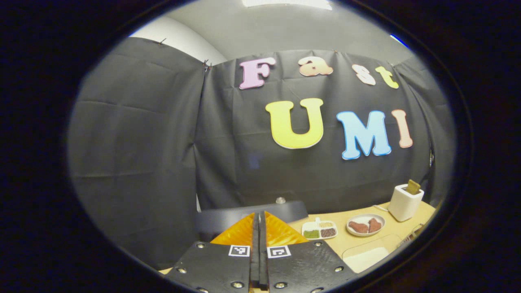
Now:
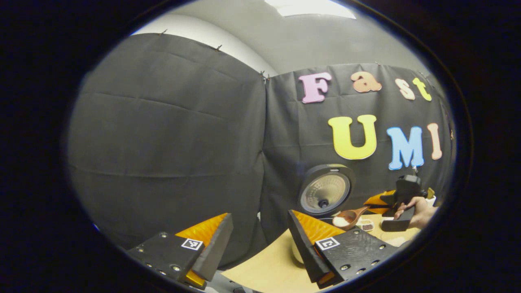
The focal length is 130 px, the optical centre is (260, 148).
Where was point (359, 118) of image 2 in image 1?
[302, 102]
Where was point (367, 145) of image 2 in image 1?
[311, 131]
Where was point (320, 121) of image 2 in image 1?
[256, 108]
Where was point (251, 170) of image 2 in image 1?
[182, 166]
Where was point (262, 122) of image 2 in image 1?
[195, 113]
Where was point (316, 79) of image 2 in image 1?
[258, 65]
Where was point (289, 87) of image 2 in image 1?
[228, 74]
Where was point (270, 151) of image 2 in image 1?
[202, 143]
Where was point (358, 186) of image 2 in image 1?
[305, 179]
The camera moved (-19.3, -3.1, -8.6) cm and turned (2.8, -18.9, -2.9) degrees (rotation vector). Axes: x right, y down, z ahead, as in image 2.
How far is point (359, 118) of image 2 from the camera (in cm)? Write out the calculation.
Match in image 1: (302, 102)
Lens distortion: too large to triangulate
Depth by eye ≈ 68.7 cm
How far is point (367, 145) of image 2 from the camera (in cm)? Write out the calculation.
Match in image 1: (311, 131)
Lens distortion: too large to triangulate
Depth by eye ≈ 63.5 cm
